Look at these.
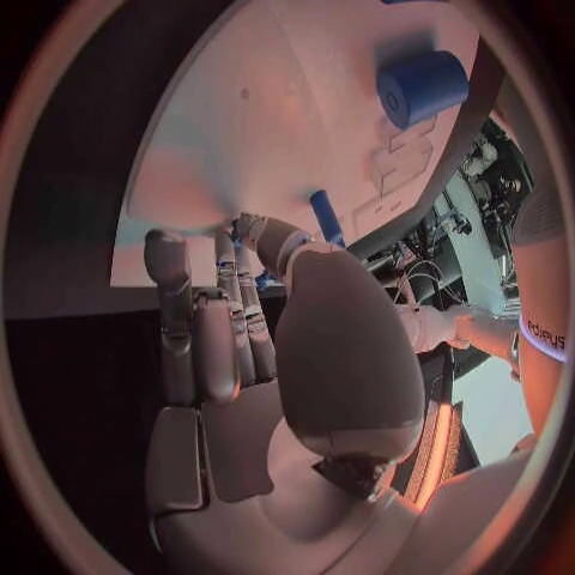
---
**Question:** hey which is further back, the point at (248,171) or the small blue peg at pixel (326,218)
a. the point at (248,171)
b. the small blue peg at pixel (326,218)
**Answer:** b

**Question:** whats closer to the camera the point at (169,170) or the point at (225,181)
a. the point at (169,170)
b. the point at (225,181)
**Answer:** a

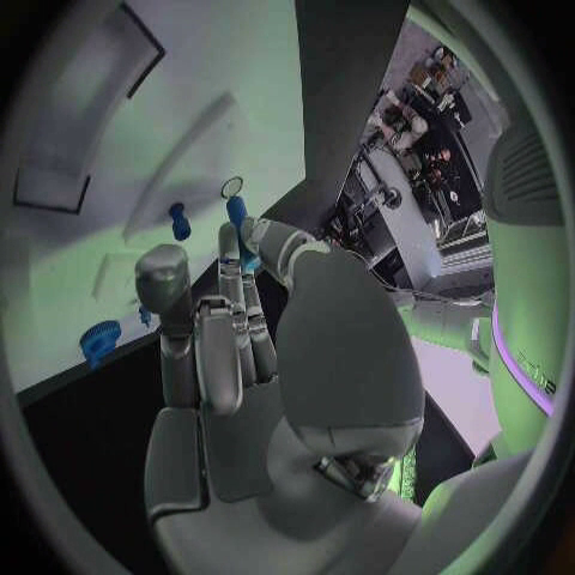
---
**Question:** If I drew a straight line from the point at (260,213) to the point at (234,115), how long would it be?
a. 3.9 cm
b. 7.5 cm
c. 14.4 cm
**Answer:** c

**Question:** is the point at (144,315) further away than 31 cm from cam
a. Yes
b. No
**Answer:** b

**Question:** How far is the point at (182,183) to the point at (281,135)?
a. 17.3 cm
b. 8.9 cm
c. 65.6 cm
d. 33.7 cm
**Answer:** b

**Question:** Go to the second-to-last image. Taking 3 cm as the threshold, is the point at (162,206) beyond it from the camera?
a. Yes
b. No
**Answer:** a

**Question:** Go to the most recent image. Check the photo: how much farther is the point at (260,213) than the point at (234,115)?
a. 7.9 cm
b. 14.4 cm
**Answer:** b

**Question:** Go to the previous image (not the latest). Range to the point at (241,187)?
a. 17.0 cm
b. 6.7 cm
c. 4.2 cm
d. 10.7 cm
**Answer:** d

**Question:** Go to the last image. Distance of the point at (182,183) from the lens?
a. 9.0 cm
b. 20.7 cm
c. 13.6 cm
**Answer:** a

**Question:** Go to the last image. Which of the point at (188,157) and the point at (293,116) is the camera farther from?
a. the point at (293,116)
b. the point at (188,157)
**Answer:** a

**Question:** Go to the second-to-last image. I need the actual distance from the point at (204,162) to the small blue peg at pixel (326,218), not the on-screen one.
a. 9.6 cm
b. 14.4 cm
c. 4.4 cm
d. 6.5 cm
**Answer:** a

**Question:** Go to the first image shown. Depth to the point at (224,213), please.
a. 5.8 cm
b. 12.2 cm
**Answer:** b

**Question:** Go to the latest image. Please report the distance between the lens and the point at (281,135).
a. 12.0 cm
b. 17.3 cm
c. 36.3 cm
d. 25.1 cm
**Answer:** a

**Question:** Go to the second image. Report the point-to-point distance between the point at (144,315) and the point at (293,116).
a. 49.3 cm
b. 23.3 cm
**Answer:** b

